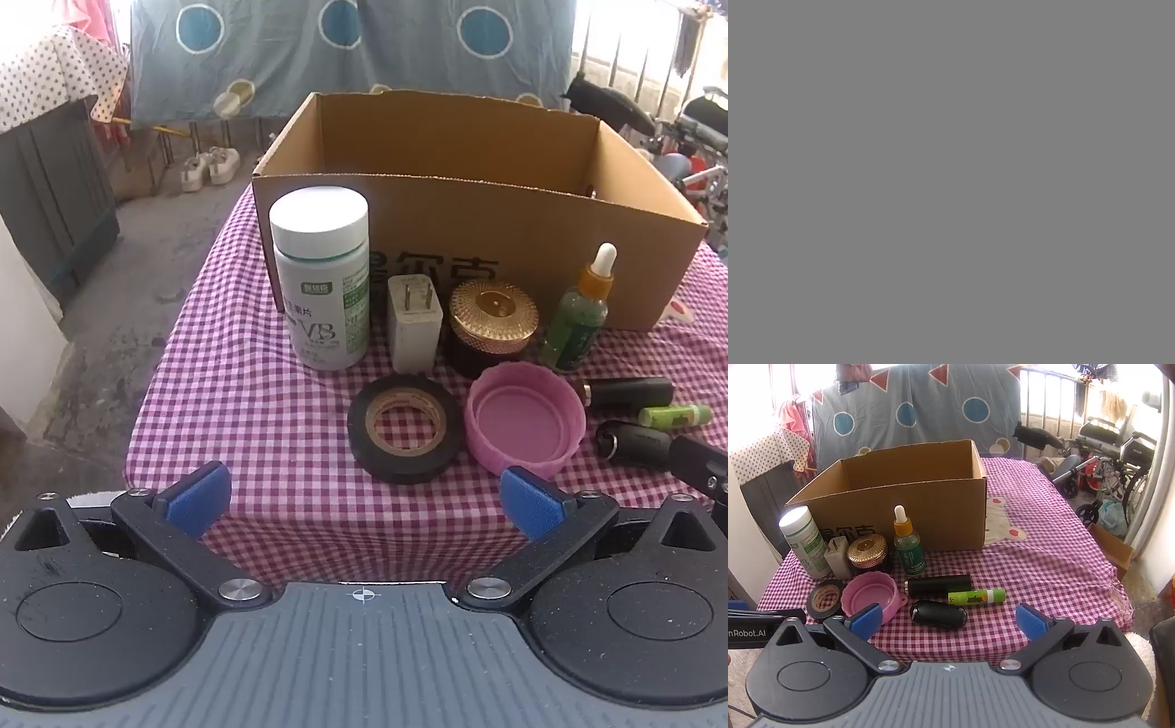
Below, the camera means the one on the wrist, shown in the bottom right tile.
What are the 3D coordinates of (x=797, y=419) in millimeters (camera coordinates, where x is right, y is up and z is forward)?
(-1293, 1156, 1131)

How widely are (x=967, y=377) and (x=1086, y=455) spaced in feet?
3.391

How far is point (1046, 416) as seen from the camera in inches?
50.81

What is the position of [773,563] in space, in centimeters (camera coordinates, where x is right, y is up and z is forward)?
(-92.6, -4.5, 80.5)

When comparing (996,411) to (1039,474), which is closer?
(1039,474)

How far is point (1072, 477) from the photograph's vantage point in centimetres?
88.3

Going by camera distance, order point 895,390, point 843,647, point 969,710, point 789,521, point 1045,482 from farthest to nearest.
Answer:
point 895,390
point 1045,482
point 789,521
point 843,647
point 969,710

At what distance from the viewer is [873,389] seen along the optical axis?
1.108 meters

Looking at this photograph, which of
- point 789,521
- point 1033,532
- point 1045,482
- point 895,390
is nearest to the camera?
point 789,521

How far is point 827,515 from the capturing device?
0.254 m

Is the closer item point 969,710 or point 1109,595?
point 969,710

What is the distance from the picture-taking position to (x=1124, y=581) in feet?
2.534

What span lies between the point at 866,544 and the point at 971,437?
4.828 ft

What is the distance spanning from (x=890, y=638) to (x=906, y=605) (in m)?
0.046

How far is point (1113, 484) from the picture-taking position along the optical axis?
872 mm

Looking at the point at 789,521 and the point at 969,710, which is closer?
the point at 969,710

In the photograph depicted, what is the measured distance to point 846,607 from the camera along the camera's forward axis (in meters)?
0.216

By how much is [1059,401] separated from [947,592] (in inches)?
71.85

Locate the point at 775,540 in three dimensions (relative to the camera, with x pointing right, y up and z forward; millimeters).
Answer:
(-1004, 86, 886)

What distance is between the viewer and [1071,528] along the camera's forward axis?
1.055 feet

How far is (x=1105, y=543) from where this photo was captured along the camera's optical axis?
88.8 centimetres

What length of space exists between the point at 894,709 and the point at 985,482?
0.226 metres

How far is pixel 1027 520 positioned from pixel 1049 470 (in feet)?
4.177
